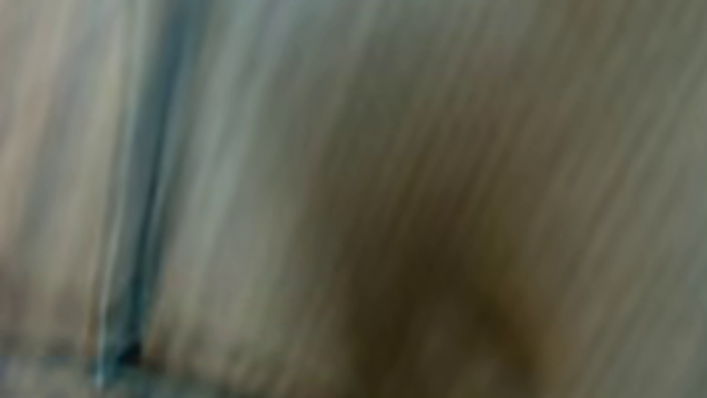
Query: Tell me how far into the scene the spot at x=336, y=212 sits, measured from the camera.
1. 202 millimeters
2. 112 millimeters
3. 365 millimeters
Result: 2.
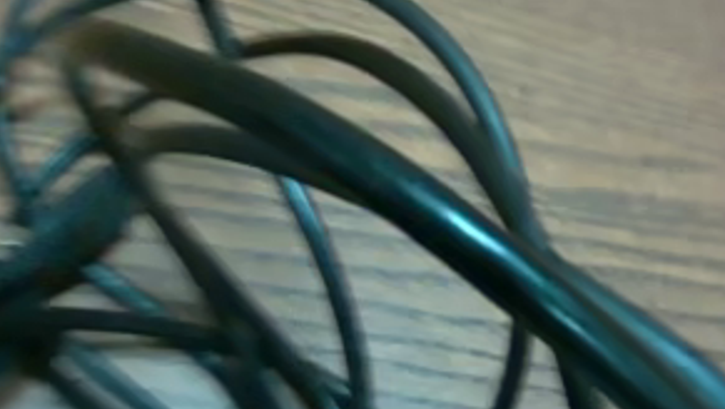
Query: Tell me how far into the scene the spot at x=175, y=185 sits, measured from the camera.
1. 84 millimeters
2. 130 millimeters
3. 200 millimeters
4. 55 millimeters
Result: 3.
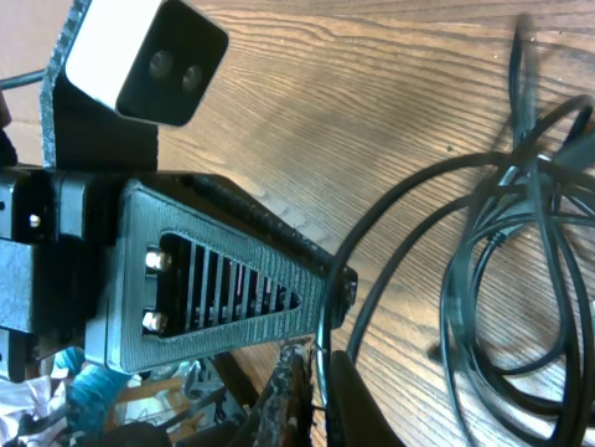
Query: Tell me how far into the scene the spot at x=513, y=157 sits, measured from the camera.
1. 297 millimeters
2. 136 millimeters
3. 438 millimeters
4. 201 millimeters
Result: 4.
